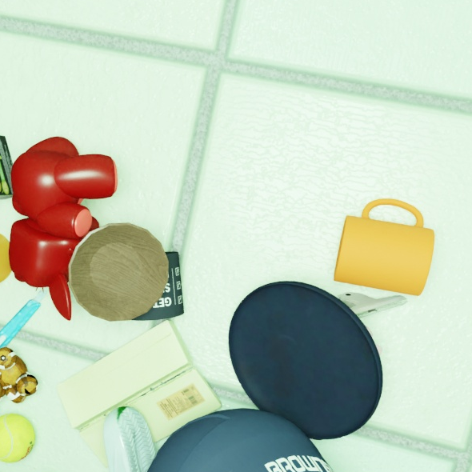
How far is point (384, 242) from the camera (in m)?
0.81
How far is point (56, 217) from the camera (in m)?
0.85
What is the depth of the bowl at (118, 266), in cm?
85.2
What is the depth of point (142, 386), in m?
0.93
